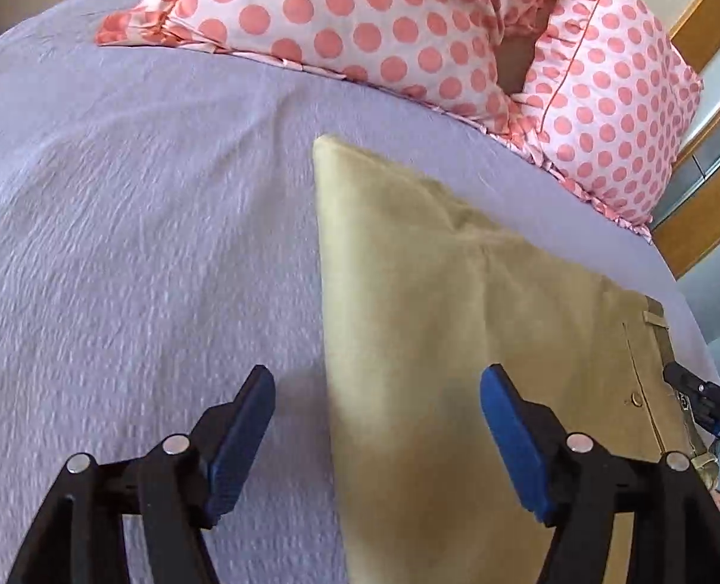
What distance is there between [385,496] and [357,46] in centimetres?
34.8

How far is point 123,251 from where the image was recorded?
4.91 inches

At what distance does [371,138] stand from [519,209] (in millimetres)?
160

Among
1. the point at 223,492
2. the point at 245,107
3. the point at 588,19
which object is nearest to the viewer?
the point at 223,492

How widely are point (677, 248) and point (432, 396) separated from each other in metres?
2.025

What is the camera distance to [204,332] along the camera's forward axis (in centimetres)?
12.6

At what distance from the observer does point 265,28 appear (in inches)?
9.84

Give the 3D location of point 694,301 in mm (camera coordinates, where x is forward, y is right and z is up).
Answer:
(1281, 1699, -69)

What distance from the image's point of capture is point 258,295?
146 millimetres

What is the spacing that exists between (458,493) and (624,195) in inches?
23.44

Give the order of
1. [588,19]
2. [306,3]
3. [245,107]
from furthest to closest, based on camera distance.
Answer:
[588,19] → [306,3] → [245,107]

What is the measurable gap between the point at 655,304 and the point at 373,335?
33.7 cm

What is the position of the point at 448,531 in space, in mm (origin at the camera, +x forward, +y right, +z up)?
(108, 30, -87)

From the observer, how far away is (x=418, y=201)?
0.641 feet

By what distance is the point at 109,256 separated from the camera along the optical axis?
0.120 meters

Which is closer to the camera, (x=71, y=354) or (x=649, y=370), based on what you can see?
(x=71, y=354)

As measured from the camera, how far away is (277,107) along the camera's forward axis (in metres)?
0.234

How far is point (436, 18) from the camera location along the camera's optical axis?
29.7cm

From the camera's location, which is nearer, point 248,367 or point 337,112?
point 248,367

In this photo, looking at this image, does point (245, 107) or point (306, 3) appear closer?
point (245, 107)

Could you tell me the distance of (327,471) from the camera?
0.384ft

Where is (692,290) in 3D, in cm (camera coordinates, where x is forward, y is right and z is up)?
(127.9, 168.4, -1.0)

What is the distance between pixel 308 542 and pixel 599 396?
7.45 inches
